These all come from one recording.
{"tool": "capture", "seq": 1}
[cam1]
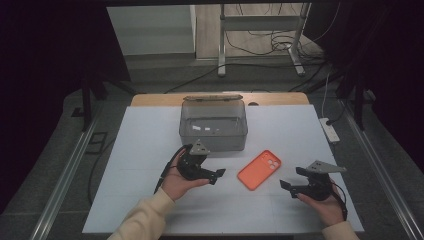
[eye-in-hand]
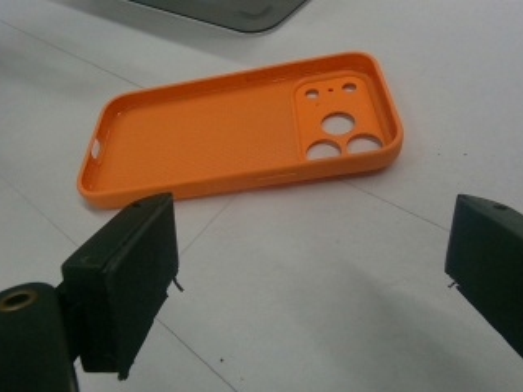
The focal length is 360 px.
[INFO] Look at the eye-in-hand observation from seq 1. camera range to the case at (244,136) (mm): 183
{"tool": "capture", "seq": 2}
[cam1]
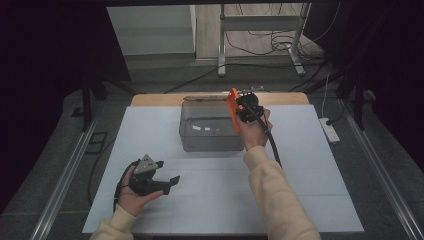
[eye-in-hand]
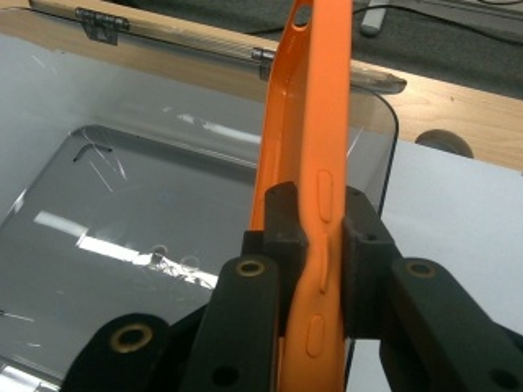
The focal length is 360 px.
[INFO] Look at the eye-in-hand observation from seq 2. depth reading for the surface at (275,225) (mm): 81
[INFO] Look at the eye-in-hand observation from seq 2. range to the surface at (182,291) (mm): 223
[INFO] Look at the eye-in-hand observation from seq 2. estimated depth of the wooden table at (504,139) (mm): 300
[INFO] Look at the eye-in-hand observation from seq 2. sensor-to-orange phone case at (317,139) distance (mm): 88
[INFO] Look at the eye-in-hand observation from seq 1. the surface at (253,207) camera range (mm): 160
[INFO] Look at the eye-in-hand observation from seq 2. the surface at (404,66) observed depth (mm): 1267
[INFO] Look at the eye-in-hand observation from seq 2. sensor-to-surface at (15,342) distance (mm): 212
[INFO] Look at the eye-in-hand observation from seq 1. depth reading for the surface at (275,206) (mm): 158
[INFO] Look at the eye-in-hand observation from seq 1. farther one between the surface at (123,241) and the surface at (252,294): surface at (252,294)
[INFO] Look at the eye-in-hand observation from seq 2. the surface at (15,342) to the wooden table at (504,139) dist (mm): 390
